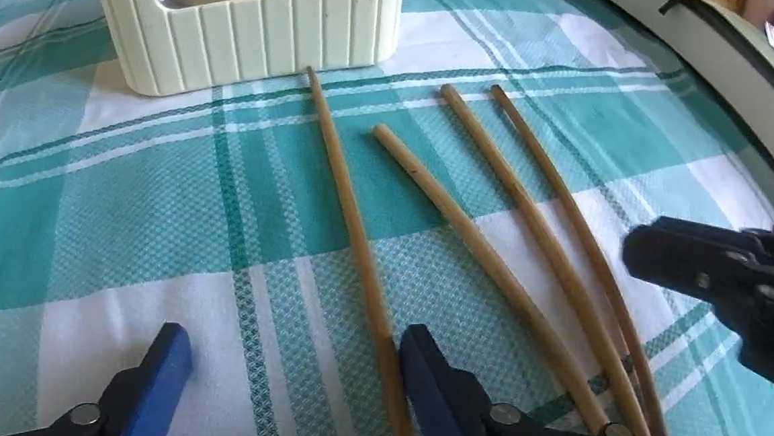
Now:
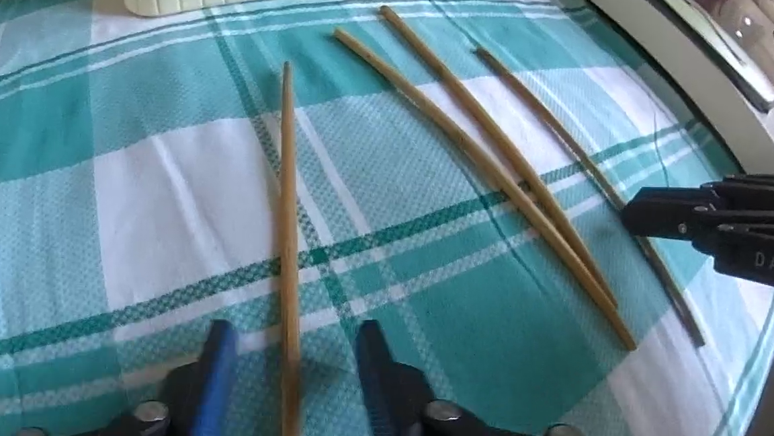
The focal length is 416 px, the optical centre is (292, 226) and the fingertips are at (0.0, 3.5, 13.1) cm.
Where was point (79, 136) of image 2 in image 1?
[37, 268]
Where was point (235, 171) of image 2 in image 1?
[198, 360]
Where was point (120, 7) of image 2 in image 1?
[120, 81]
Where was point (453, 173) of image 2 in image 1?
[507, 369]
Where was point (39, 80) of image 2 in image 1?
[16, 177]
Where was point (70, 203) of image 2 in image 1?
[14, 361]
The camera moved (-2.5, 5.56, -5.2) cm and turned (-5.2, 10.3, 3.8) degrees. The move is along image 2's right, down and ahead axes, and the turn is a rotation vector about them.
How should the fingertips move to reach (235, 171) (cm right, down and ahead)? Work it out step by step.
Same point in image 1: (198, 360)
Lens distortion: small
With the camera's turn undone = (198, 360) rotated by (5.2, -10.3, -3.8) degrees = (127, 334)
Disparity in y = 334 - 171 = 163 px
Pixels from centre = 334 - 226 = 108 px
Depth = (focal length * move down - pixels from centre * move ahead) / disparity = (416 * 5.56 - 108 * (-5.2)) / 163 = (2312.96 - (-561.6)) / 163 = 2874.56 / 163 = 17.6 cm
Right of the camera = (x - centre x) * depth / focal length = (235 - 292) * 17.6 / 416 = -2.4 cm
Down from the camera = (y - centre y) * depth / focal length = (171 - 226) * 17.6 / 416 = -2.3 cm
From the fingertips = (right, down, depth) - fingertips = (-2.4, -2.3, 17.6) - (0.0, 3.5, 13.1) = (-2.4, -5.8, 4.5) cm
Between the fingers? no
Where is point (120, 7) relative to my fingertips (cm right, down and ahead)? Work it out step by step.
Same point in image 1: (120, 81)
Lens distortion: too large to triangulate
Depth: about 24.4 cm
Right of the camera: about -12.0 cm
Down from the camera: about -15.3 cm
From the fingertips = (right, down, depth) - fingertips = (-12.0, -15.3, 24.4) - (0.0, 3.5, 13.1) = (-12.0, -18.8, 11.3) cm
Between the fingers? no
